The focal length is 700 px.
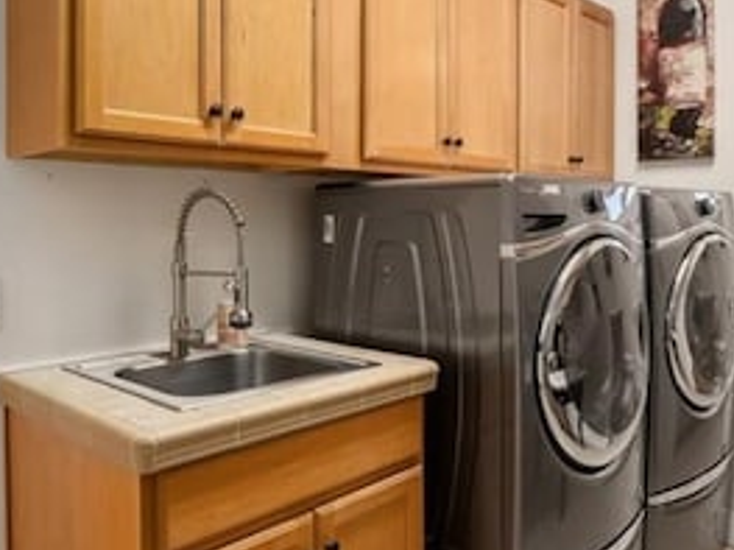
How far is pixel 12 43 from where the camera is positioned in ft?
5.38

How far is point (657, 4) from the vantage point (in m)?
2.90

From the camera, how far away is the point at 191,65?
1.60m

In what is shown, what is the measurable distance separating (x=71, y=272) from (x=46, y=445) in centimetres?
47

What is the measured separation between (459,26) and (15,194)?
1.43 m

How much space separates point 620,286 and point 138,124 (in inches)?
53.7

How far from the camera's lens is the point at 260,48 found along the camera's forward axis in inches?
68.1

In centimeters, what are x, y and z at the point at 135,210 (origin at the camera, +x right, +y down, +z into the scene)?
(-62, -18, 193)

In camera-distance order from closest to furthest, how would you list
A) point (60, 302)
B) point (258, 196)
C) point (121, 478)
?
point (121, 478) → point (60, 302) → point (258, 196)

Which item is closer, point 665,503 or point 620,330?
point 620,330

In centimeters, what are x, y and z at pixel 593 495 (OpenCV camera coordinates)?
(62, 59, 193)

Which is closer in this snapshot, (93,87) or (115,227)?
(93,87)

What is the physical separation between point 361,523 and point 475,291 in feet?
2.01

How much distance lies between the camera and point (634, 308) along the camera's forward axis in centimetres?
208

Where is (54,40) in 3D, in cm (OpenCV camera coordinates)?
(-63, -48, 145)

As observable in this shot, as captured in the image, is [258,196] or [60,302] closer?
[60,302]

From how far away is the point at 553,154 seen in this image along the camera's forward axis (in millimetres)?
2730

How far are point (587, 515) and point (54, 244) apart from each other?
156 cm

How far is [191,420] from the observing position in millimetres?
1281

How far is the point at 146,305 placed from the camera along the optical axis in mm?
1968

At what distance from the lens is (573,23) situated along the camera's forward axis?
9.12 ft

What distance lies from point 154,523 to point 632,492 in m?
1.49

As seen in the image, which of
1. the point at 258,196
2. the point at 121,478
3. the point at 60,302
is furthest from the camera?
the point at 258,196
